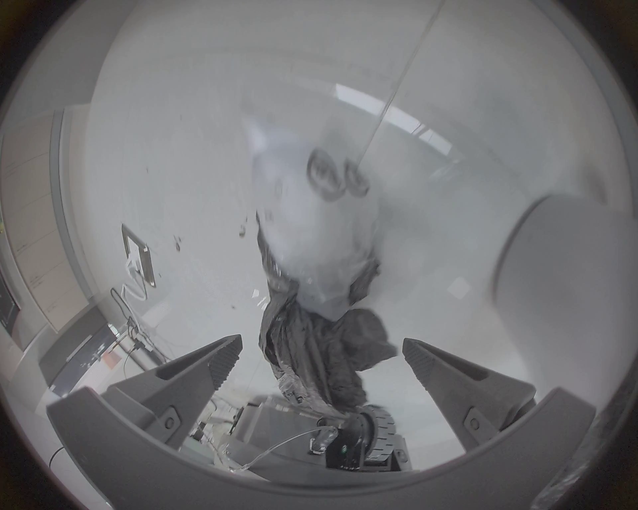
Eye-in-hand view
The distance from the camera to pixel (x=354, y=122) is 118 mm.
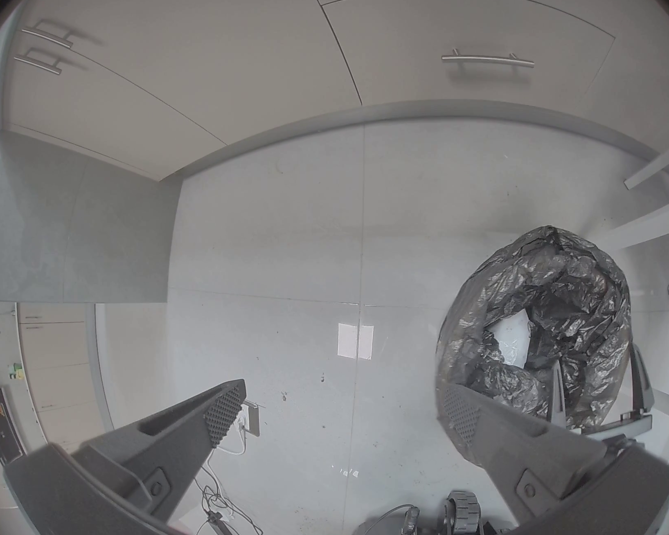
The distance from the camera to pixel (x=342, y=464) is 412 mm.
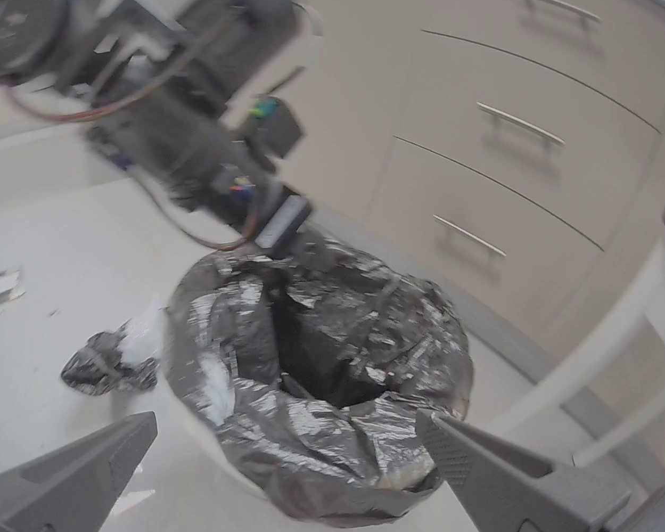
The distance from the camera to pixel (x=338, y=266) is 286 mm.
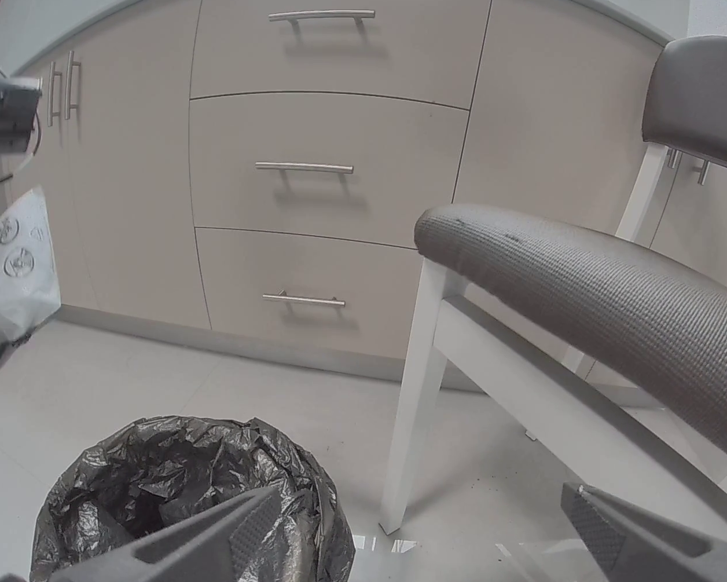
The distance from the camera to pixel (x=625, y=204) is 382 mm.
